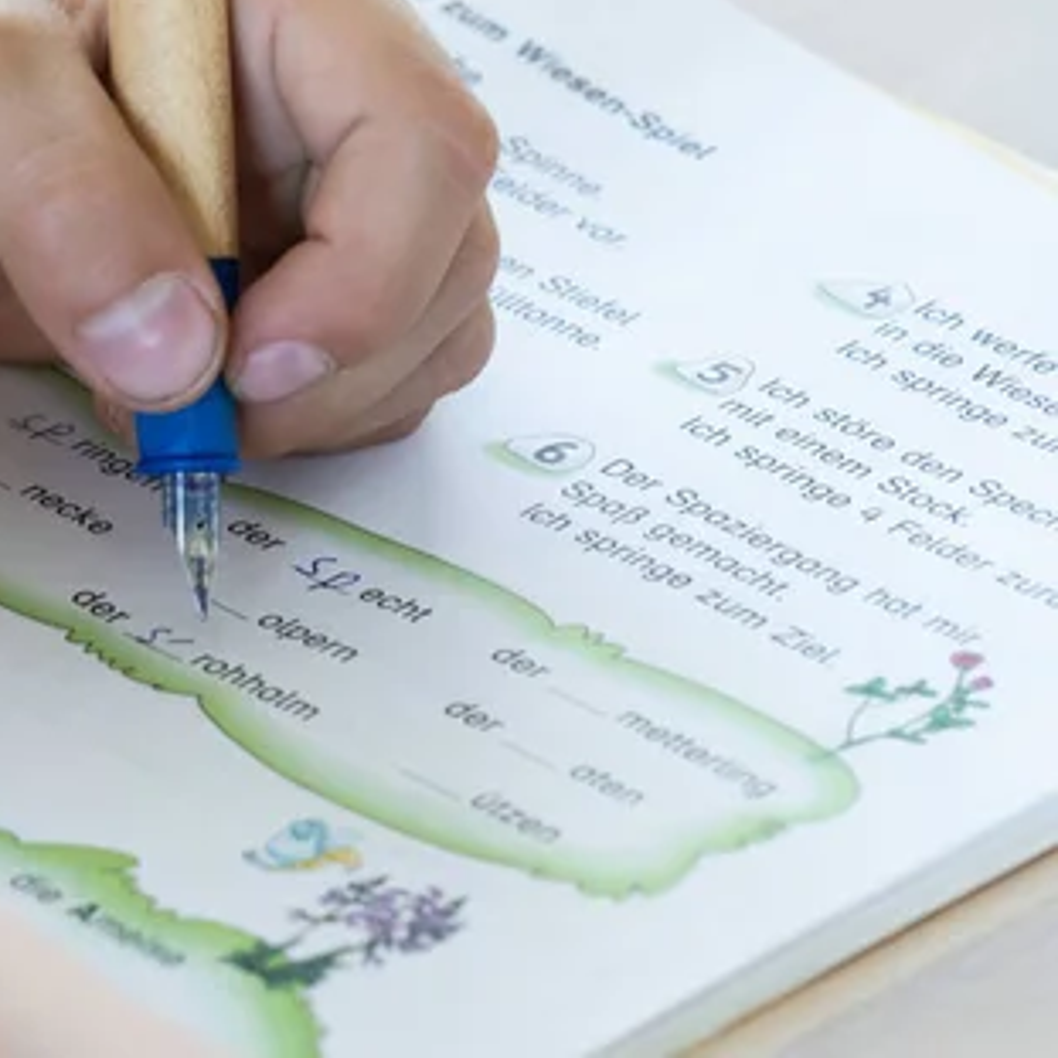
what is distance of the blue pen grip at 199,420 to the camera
~53.2cm
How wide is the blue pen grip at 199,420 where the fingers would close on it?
~1.0cm
